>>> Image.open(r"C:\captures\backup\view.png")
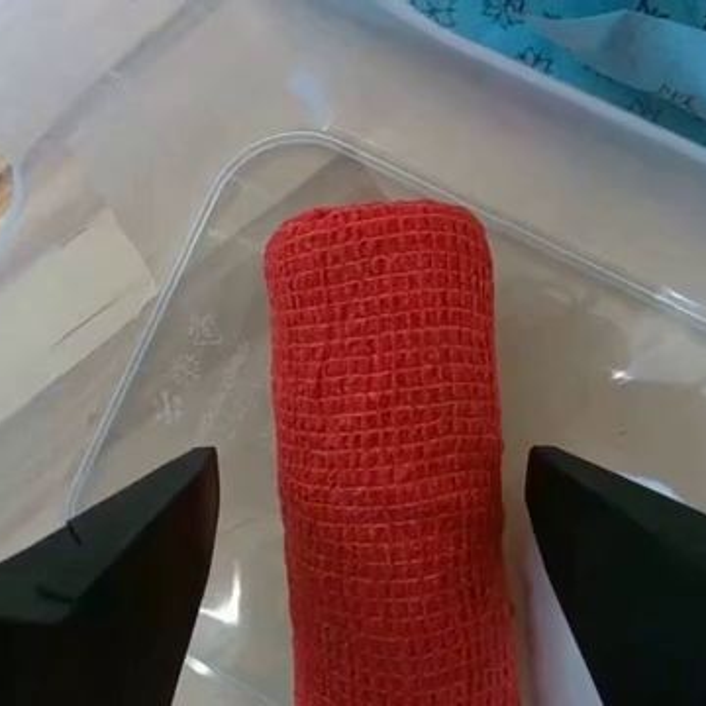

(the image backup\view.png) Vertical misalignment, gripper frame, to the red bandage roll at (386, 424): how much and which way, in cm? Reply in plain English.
The up/down move of the end effector in its own frame that lines it up with the red bandage roll at (386, 424) is 1.5 cm up.
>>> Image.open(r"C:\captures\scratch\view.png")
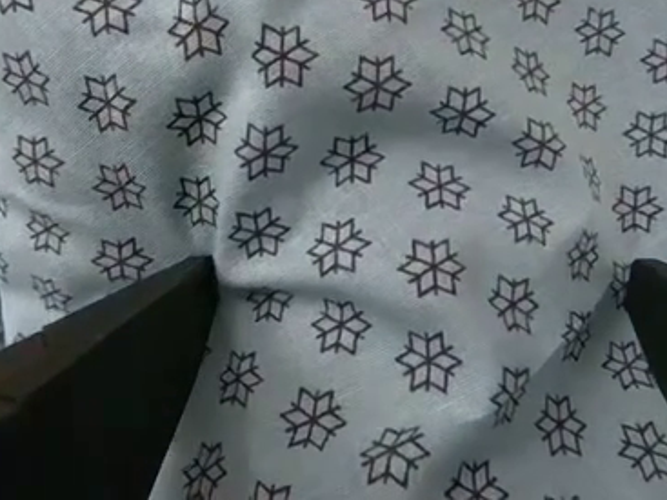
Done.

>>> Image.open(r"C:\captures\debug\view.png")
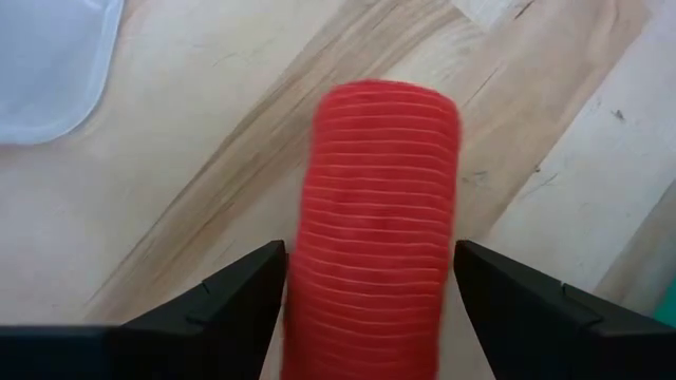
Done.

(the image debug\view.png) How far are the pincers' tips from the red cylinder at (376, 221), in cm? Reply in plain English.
Straight-line range from the fingertips to the red cylinder at (376, 221): 2.7 cm.
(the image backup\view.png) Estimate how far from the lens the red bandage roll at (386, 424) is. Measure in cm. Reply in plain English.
The red bandage roll at (386, 424) is at a depth of 9.3 cm.
